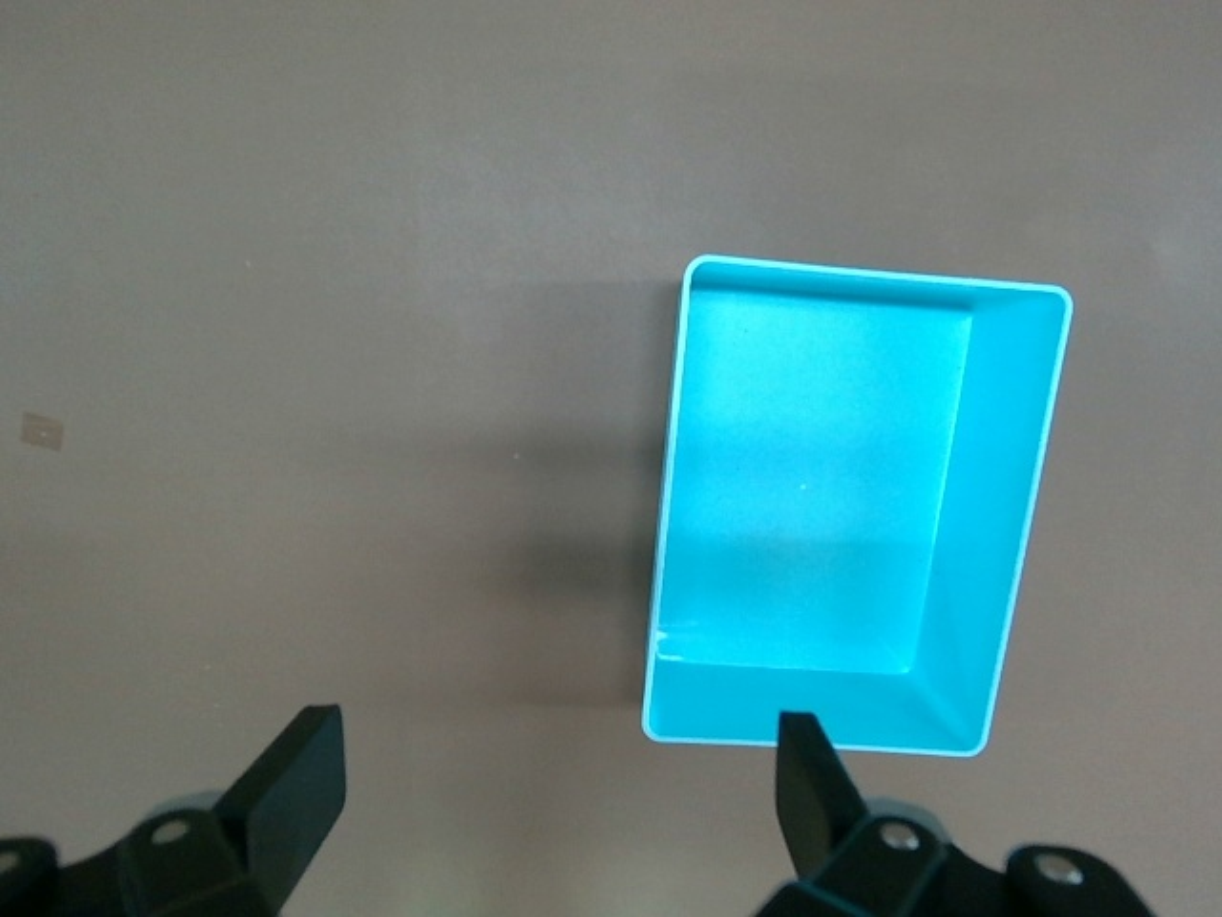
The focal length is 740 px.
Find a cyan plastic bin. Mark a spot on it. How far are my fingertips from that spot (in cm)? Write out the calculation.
Where the fingertips would meet: pixel (566, 730), depth: about 16.4 cm
Cyan plastic bin: pixel (863, 411), depth: about 55.9 cm
Forward = object depth - fingertip depth = 55.9 - 16.4 = 39.5 cm
Right of the fingertips: about 19.9 cm
Down from the fingertips: about -9.7 cm
Total distance = sqrt(forward^2 + right^2 + down^2) = sqrt(39.5^2 + 19.9^2 + (-9.7)^2) = 45.3 cm
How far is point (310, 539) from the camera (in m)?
0.572
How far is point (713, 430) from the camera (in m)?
0.558
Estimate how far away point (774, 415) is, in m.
0.557
